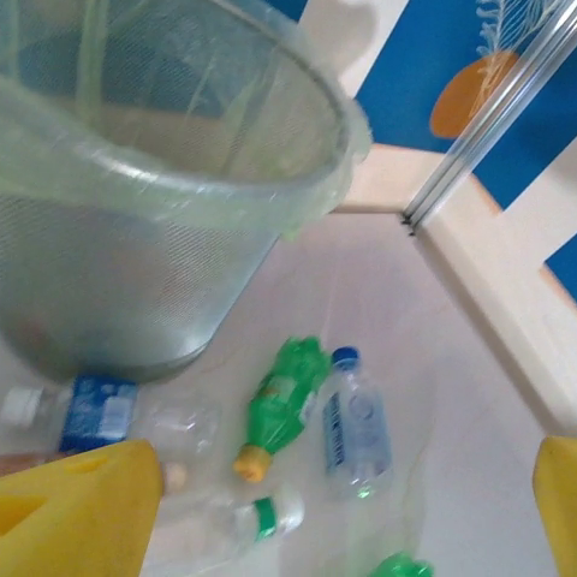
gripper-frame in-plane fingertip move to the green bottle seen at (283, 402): Left: 56 mm, down: 220 mm.
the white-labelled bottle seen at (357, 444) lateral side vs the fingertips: Right.
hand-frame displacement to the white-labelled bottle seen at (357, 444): Right: 15 mm, down: 269 mm, forward: 284 mm.
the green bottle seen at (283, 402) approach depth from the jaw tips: 288 mm.
